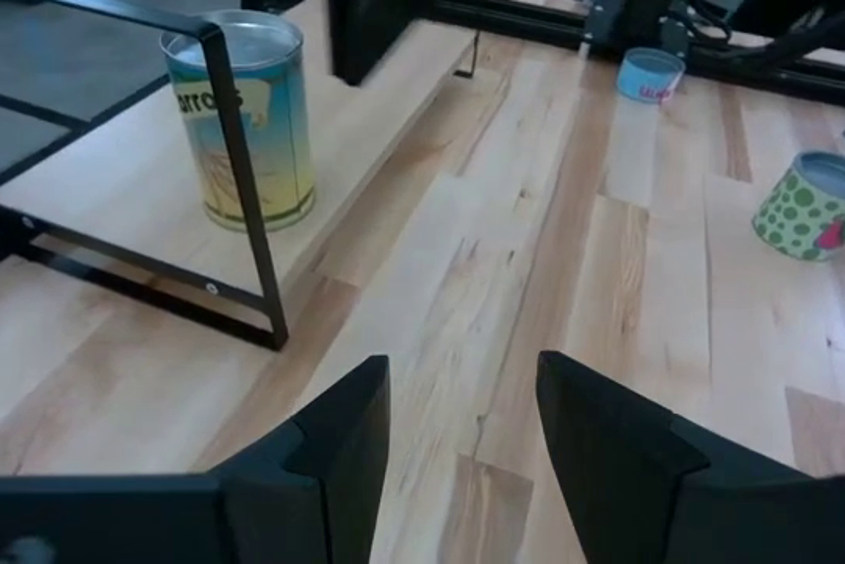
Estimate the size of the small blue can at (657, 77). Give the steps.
Actual size ≈ 6.1 cm
Opposite edges: (622, 66), (677, 84)
Apparent size = √((677 - 622)² + (84 - 66)²) = 58 px
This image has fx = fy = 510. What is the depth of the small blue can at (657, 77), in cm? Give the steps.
Depth = focal length · actual size / apparent size = 510 · 6.1 / 58 = 53.6 cm
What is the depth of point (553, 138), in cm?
48.4
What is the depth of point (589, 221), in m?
0.403
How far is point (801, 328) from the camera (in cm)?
34.0
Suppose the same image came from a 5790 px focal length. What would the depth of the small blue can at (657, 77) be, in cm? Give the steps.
Depth = focal length · actual size / apparent size = 5790 · 6.1 / 58 = 608.9 cm
